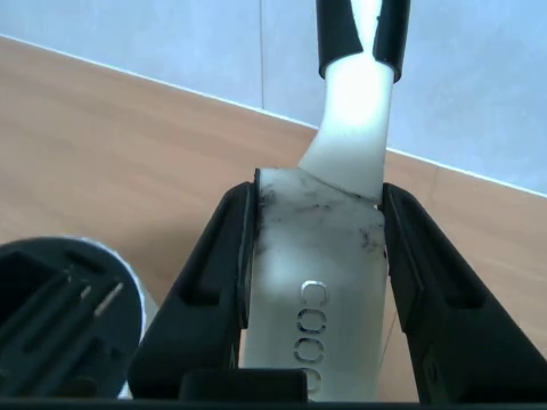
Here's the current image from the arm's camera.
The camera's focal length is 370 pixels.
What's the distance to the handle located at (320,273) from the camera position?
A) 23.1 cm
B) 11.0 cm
B
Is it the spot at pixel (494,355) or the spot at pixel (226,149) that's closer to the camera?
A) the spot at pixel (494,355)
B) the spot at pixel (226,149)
A
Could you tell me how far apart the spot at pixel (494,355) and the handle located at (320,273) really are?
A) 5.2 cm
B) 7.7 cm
A
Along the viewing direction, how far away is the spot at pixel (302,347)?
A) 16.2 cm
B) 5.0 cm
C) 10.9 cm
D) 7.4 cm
C
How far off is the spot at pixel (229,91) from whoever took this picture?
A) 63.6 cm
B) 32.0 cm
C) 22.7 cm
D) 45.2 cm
A
